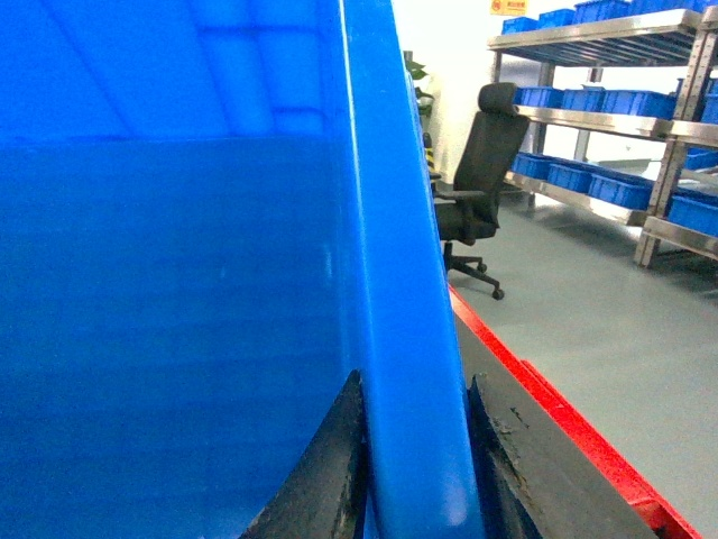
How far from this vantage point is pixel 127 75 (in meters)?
0.242

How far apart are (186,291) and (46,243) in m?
0.090

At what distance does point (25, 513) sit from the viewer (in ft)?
0.639

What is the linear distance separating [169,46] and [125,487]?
217 mm

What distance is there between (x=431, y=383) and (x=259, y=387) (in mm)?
168

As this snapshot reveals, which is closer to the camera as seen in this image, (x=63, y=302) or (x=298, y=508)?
(x=298, y=508)

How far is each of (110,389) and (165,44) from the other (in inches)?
6.92

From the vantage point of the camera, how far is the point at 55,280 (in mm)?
250

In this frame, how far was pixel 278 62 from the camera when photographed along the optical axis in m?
0.232

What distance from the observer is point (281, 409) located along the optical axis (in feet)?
0.733

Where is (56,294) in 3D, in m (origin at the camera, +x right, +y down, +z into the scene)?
(-0.169, 0.008, 0.247)

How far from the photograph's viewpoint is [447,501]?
68 millimetres

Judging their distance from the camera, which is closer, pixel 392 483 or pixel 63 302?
pixel 392 483

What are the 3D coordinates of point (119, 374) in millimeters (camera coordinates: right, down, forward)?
(-125, 48, 229)

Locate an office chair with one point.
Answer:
(481,190)

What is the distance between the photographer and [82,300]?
0.807ft

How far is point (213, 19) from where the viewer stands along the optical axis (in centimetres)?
21.4

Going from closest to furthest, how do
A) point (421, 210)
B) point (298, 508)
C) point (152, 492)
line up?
point (298, 508) < point (421, 210) < point (152, 492)
